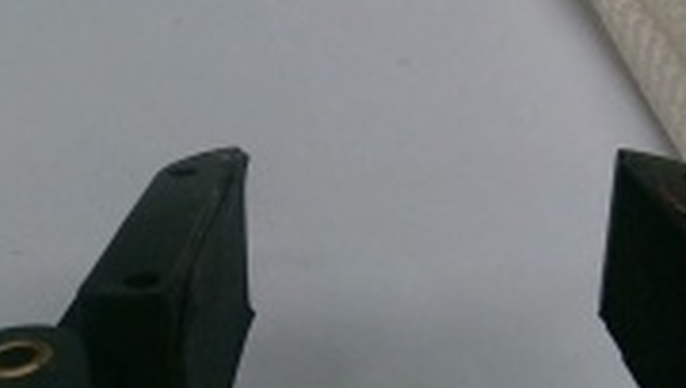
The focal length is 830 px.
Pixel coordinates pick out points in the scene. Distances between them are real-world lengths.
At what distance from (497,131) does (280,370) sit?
0.077 metres

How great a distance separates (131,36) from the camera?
18.5cm

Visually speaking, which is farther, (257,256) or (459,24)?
(459,24)

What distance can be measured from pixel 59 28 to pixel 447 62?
89 mm

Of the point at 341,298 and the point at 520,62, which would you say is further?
the point at 520,62

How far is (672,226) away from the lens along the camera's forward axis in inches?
3.40

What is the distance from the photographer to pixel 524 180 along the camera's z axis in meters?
0.176

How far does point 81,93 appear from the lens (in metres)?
0.173

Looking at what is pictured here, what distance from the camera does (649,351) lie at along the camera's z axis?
91mm

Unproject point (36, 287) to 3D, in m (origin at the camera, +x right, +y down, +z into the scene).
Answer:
(-0.053, 0.016, 0.144)

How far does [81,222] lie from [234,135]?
36 mm

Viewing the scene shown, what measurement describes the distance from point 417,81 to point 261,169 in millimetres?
46

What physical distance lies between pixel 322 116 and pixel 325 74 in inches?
0.51

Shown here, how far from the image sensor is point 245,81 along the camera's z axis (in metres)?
0.182

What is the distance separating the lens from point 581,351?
0.152 meters

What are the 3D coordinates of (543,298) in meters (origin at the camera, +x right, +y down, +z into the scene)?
(0.038, 0.020, 0.158)

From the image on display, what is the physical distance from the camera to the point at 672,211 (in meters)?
0.087

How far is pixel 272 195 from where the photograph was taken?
16.4 centimetres

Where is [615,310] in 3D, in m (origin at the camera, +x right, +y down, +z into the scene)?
(0.033, 0.014, 0.100)

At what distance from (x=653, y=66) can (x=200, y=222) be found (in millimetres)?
147

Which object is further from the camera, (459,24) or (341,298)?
(459,24)
